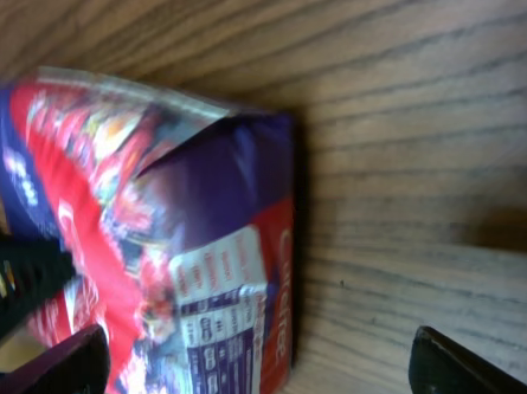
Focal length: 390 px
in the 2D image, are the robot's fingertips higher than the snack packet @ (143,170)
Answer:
No
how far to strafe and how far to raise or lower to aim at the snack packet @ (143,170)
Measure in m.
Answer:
Left: 0.030 m, then up: 0.038 m
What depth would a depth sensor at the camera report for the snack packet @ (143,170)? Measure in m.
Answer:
0.100 m
